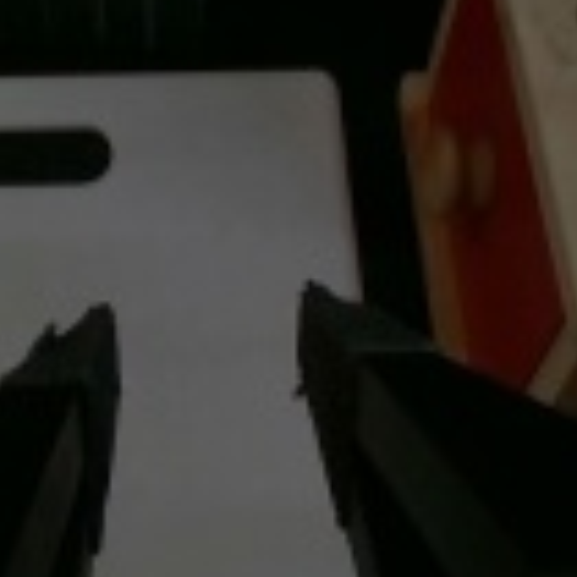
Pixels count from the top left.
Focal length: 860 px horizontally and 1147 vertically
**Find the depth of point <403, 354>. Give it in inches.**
4.7

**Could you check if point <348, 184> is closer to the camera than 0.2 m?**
No

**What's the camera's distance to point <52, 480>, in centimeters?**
9.2

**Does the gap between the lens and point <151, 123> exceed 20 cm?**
Yes

